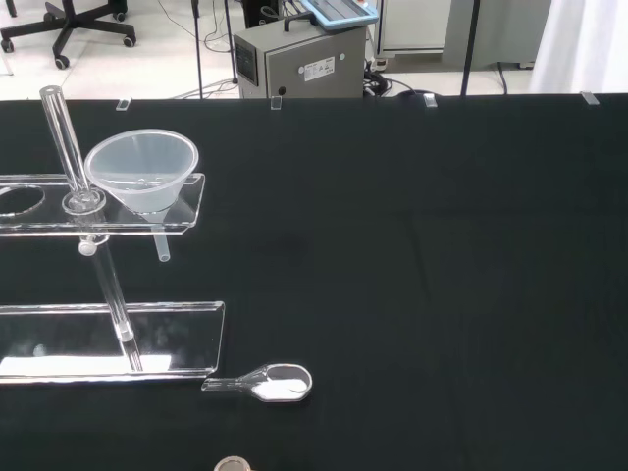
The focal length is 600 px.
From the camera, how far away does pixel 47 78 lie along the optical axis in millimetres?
2381

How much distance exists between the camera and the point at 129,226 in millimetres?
493

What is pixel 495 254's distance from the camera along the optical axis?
29.22 inches

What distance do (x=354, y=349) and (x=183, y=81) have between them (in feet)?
6.451

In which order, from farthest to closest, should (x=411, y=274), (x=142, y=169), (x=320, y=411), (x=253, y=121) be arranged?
1. (x=253, y=121)
2. (x=411, y=274)
3. (x=320, y=411)
4. (x=142, y=169)

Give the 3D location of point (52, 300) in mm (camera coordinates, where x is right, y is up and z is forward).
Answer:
(-295, -72, 675)

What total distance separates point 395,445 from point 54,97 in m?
0.409

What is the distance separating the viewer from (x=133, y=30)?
2.584 metres

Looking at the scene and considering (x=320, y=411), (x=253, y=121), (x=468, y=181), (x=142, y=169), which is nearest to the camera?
(x=142, y=169)

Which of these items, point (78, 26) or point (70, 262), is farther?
point (78, 26)

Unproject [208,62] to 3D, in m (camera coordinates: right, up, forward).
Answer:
(-0.450, 0.725, 2.500)

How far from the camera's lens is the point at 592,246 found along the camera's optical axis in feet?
2.479

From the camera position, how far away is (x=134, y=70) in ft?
8.025

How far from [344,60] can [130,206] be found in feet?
4.612

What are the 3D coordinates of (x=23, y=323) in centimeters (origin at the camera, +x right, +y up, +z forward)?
(-31.5, -9.3, 65.0)

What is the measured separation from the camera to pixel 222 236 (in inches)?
30.03

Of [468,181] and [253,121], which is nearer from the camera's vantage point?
[468,181]

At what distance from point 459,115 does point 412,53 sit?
1.516m

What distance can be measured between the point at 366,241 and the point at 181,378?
0.946 ft

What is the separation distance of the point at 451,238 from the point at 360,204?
0.133m

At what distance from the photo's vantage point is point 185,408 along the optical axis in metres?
0.572

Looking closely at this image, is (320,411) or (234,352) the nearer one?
(320,411)

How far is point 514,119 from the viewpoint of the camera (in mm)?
998
